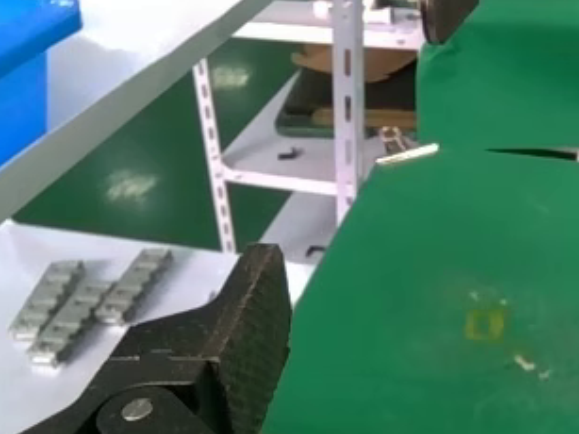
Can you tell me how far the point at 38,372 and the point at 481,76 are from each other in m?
0.829

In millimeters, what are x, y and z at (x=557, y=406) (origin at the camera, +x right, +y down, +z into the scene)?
(198, 142, 586)

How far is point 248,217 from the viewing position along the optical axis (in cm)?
223.7

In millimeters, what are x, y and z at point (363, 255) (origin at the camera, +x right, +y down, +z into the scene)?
(70, 36, 766)

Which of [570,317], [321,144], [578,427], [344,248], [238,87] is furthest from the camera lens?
[238,87]

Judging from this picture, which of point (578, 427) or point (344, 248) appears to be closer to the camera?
point (578, 427)

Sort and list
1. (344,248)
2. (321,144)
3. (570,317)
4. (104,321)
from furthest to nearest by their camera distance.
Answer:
(321,144)
(104,321)
(344,248)
(570,317)

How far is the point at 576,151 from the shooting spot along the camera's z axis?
4.457ft

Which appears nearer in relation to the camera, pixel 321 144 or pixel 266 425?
pixel 266 425

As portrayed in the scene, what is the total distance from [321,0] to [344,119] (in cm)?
89.2

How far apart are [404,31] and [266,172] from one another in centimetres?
48.2

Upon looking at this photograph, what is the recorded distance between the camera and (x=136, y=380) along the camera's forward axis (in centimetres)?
12.3

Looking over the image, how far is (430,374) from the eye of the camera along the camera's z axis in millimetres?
630

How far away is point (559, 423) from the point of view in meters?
0.572

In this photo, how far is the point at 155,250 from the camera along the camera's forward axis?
3.293ft

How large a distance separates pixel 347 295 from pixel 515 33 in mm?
749

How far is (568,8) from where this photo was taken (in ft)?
4.260

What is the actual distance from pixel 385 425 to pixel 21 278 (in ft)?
1.766

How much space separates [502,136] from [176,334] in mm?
1314

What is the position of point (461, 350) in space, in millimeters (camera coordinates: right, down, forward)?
(137, 107, 646)

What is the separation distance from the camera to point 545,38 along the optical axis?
1280 mm

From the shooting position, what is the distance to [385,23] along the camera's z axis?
1568mm

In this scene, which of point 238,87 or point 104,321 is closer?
point 104,321
